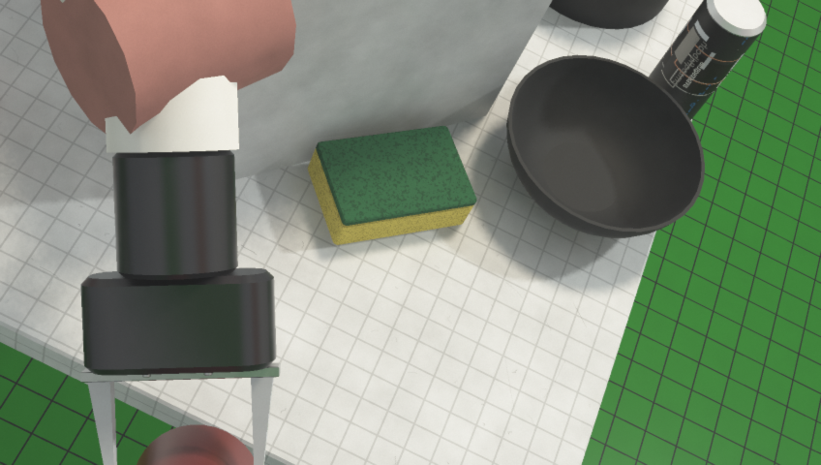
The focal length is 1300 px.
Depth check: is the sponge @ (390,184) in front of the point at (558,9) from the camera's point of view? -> Yes.
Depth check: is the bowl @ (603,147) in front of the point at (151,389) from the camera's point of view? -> No.
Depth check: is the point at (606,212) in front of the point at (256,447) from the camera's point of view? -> No.
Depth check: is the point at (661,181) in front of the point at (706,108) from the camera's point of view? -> Yes.
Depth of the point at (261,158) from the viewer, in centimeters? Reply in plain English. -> Roughly 97.4 centimetres.
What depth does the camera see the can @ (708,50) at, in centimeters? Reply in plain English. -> Estimated at 105.4 centimetres.
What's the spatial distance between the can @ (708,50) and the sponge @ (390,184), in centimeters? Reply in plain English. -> Roughly 29.0 centimetres.
